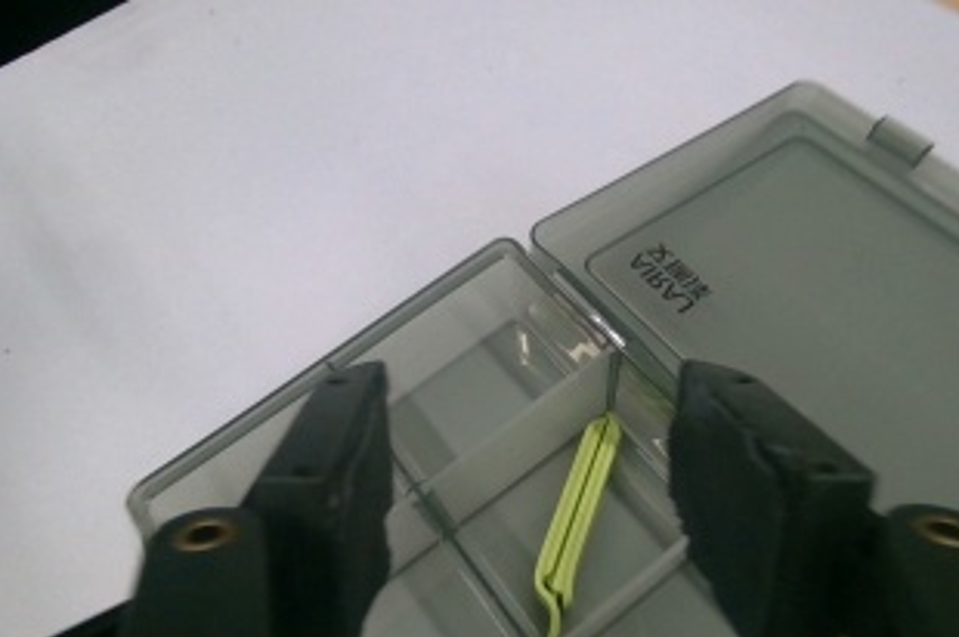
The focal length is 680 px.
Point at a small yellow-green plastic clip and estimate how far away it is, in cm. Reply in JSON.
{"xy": [586, 487], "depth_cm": 19.8}
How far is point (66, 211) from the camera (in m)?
0.287
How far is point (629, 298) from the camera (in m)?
0.206
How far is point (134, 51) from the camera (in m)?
0.331
